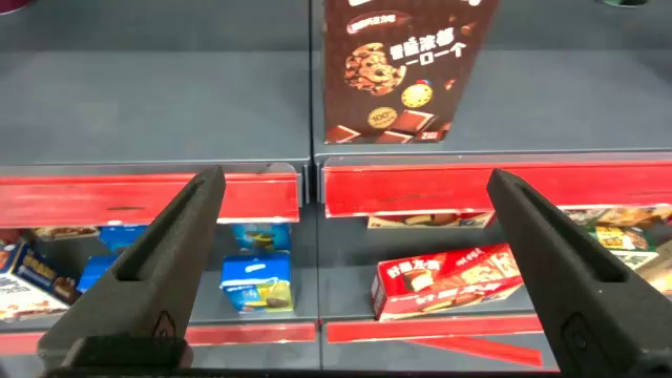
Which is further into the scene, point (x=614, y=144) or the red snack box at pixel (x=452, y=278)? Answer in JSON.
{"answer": "red snack box at pixel (x=452, y=278)"}

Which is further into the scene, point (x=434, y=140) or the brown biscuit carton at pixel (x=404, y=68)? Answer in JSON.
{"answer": "point (x=434, y=140)"}

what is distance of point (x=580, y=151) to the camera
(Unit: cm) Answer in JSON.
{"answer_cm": 25.4}

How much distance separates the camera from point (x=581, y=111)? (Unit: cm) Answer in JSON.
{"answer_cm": 28.0}

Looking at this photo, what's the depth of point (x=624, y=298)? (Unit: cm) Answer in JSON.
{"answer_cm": 7.2}

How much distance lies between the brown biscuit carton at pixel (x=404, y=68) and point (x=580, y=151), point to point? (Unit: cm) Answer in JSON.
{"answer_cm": 15.7}

